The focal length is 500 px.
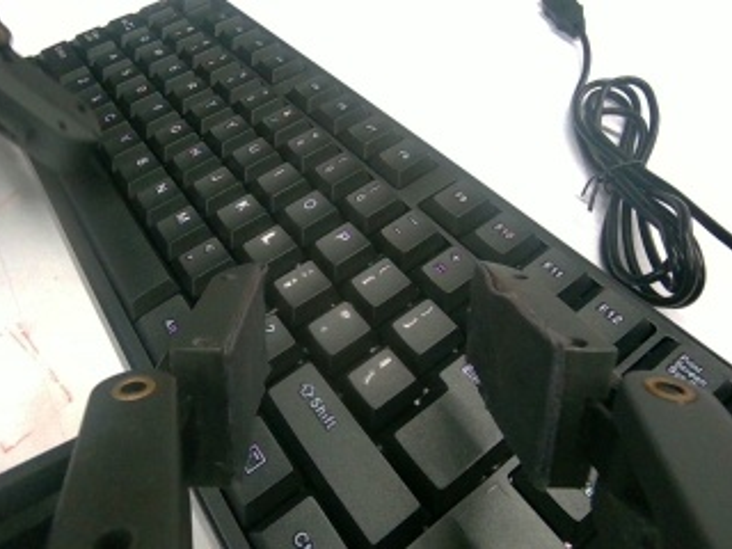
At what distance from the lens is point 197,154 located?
18.6 centimetres

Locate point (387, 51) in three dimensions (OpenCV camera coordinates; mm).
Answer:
(11, -118, 263)

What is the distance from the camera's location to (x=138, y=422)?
2.36 inches

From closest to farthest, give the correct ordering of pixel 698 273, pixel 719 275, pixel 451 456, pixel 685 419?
pixel 685 419, pixel 451 456, pixel 698 273, pixel 719 275

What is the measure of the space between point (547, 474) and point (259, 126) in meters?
0.164

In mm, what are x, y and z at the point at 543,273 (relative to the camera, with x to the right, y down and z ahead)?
(51, 0, 148)

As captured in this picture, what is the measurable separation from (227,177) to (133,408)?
0.421ft

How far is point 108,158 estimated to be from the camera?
191mm

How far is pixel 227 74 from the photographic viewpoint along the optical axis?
220mm

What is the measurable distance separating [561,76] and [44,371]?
0.253m

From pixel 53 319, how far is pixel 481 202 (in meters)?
0.152

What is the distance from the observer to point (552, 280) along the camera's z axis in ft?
0.480

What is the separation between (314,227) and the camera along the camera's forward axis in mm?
162

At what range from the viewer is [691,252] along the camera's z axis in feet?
0.494

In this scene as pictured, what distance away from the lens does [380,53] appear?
10.29 inches

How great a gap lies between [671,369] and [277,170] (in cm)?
13.3

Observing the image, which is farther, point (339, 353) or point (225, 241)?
point (225, 241)

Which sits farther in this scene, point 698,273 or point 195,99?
point 195,99

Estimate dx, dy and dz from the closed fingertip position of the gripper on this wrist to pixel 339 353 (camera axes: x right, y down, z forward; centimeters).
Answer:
(-0.6, 1.5, 2.2)

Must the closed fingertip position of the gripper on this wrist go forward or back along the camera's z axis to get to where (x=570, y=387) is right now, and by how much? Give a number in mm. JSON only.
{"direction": "back", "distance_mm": 40}

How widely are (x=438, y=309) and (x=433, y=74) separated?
0.505 feet

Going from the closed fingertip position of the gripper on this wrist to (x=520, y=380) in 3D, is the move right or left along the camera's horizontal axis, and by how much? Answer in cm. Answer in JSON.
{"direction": "right", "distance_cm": 2.6}

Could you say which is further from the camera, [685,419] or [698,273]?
[698,273]

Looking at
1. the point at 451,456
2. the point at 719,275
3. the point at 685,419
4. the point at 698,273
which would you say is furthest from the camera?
the point at 719,275

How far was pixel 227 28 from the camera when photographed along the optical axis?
0.791 ft

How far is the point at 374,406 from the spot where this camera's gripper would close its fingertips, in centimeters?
3.0

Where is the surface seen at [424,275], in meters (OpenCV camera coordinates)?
(0.017, 0.000, 0.149)
